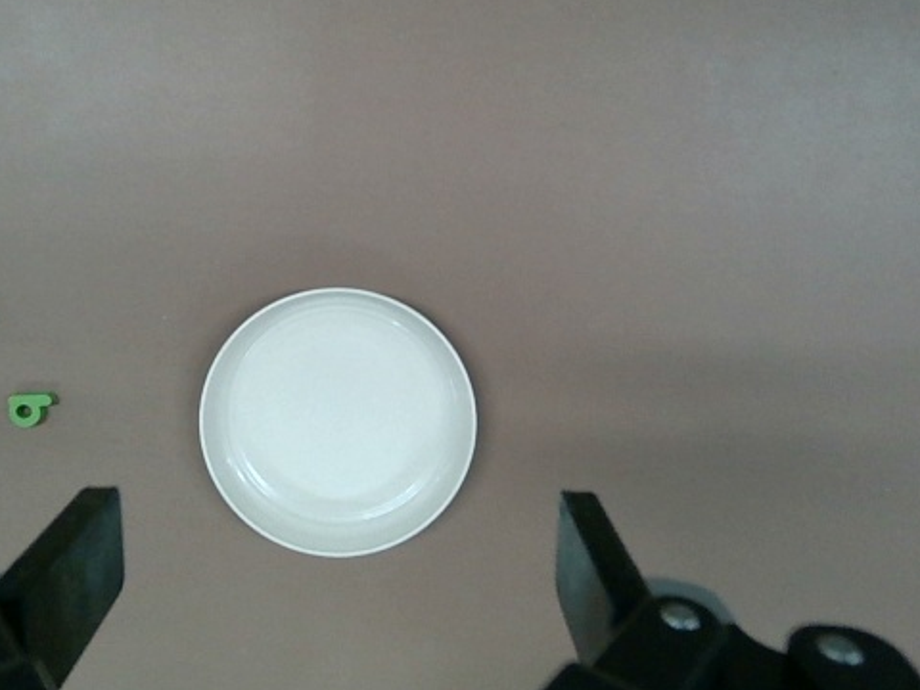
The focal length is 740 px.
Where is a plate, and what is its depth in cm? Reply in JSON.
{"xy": [338, 409], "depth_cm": 55.0}
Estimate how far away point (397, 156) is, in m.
0.540
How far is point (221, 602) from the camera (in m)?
0.568
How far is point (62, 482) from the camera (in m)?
0.562
